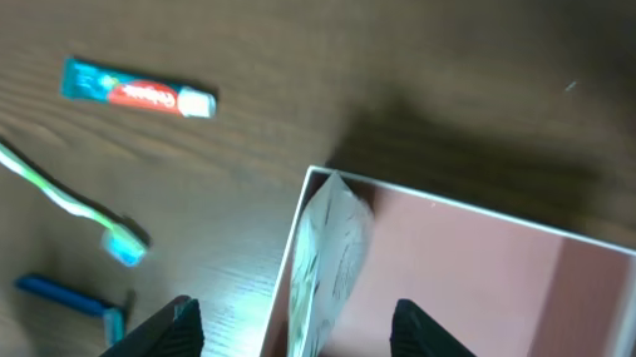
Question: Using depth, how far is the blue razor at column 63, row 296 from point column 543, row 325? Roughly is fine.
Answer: The vector from the blue razor at column 63, row 296 to point column 543, row 325 has a length of 40 centimeters.

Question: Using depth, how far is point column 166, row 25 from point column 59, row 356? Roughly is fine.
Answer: The vector from point column 166, row 25 to point column 59, row 356 has a length of 32 centimeters.

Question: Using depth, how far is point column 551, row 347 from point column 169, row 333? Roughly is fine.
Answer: The vector from point column 551, row 347 to point column 169, row 333 has a length of 30 centimeters.

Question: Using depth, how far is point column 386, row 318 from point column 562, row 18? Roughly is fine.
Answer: The vector from point column 386, row 318 to point column 562, row 18 has a length of 27 centimeters.

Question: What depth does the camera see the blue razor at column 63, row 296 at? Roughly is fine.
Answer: In this image, the depth of the blue razor at column 63, row 296 is roughly 35 centimeters.

